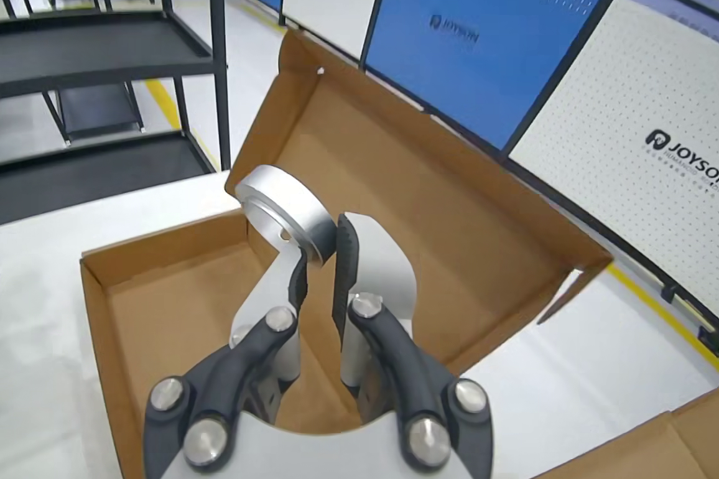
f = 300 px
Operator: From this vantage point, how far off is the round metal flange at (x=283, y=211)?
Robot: 10.9cm
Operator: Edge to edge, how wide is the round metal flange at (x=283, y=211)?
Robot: 4.5cm
